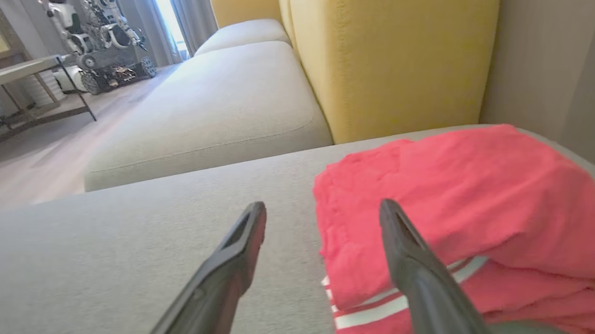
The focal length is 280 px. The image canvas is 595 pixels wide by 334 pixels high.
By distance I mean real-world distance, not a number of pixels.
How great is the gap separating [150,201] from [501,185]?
1.299 feet

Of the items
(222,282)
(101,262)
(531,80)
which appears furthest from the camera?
(531,80)

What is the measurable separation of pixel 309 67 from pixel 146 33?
332.5cm

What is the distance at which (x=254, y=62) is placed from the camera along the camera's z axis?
3.565 ft

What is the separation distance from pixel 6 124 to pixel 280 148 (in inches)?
115.13

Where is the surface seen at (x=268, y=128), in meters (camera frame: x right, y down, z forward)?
(-0.063, -0.084, 0.629)

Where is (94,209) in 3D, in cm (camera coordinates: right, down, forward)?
(-28.1, 5.9, 40.3)

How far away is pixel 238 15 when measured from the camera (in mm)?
2630

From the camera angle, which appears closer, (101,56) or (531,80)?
(531,80)

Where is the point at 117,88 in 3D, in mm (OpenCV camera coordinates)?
(-1775, -771, 2953)

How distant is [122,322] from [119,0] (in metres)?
3.96

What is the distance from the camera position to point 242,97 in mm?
764

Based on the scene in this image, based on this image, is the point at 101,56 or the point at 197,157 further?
the point at 101,56

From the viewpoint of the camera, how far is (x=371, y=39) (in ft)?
1.57

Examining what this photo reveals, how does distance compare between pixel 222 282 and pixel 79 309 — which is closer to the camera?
pixel 222 282

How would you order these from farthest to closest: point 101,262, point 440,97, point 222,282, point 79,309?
point 440,97 → point 101,262 → point 79,309 → point 222,282

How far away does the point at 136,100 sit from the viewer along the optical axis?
8.019 feet

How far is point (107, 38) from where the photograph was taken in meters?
3.02

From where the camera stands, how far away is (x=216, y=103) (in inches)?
29.58

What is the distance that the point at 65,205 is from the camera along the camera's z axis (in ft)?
1.41

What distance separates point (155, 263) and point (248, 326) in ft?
0.42

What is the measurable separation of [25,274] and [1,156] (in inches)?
90.27

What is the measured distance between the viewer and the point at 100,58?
2.96m
